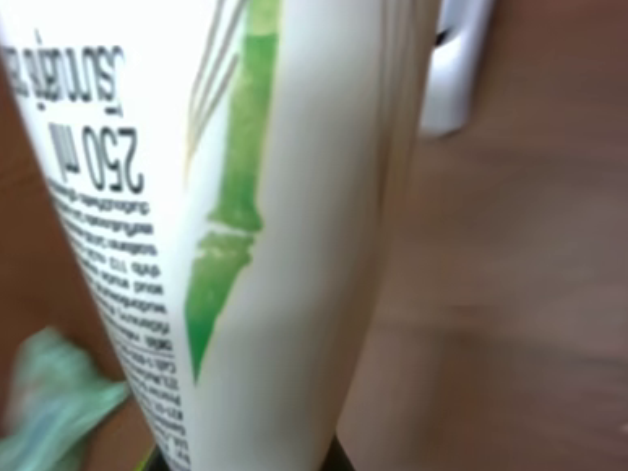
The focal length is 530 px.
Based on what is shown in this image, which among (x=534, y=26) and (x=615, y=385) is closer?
(x=615, y=385)

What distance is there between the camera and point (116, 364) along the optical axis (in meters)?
0.371

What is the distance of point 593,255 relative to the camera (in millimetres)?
301

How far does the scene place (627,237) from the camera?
29.8 cm

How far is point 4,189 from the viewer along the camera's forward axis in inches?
17.14

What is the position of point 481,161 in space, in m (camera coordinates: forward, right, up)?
(0.326, 0.097, 0.044)

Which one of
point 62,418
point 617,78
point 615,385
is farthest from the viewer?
point 62,418

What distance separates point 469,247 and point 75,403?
0.282 metres

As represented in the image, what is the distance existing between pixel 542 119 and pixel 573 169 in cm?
3.4

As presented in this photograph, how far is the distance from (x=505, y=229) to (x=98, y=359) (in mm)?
291

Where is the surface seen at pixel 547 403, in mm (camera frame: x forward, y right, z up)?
(293, 121, -88)

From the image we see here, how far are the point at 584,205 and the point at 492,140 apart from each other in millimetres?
61

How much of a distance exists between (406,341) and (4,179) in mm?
368

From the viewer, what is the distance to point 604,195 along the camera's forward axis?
30.5 cm

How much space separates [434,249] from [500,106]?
94 millimetres

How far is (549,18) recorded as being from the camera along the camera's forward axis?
0.330 m

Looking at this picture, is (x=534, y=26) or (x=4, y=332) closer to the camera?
(x=534, y=26)

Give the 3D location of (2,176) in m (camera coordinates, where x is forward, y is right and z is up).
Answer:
(0.438, -0.278, 0.053)

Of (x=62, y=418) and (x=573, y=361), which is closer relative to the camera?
(x=573, y=361)

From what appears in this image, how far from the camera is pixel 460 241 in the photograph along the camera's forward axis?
0.321 m

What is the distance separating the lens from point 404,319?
321mm

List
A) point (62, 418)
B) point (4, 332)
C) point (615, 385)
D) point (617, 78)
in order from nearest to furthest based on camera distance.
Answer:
point (615, 385) < point (617, 78) < point (62, 418) < point (4, 332)

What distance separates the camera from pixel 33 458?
0.363m
